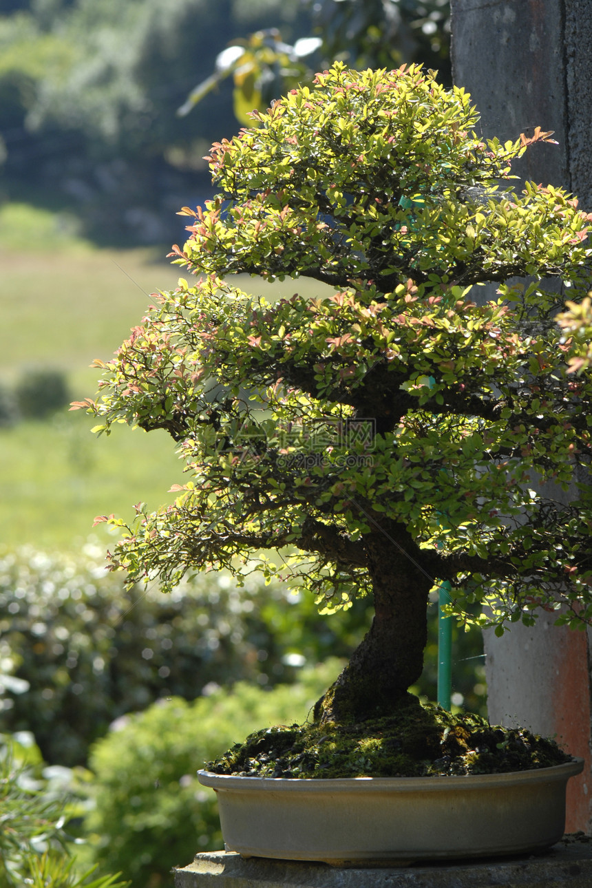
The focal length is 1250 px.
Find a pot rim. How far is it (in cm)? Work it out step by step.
Position in the image: (392, 783)
Endpoints: (202, 785), (580, 772)
Apparent size = sqrt((580 - 202)^2 + (785 - 772)^2) = 378 px
Physical size: about 39.4 cm
Distance = focal length * physical size / apparent size = 1250 * 39.4 / 378 = 130.3 cm
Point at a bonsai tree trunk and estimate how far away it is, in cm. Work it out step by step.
Position in the image: (383, 639)
Endpoints: (358, 721), (414, 547)
Apparent size = sqrt((414 - 358)^2 + (721 - 547)^2) = 183 px
Physical size: about 22.0 cm
Distance = focal length * physical size / apparent size = 1250 * 22.0 / 183 = 150.3 cm
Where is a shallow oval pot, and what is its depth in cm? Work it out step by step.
Position in the image: (392, 814)
Endpoints: (222, 820), (563, 811)
Apparent size = sqrt((563 - 222)^2 + (820 - 811)^2) = 341 px
Physical size: about 35.9 cm
Distance = focal length * physical size / apparent size = 1250 * 35.9 / 341 = 131.6 cm
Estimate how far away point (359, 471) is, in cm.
134.3
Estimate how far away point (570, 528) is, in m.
1.41
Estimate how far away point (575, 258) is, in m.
1.36
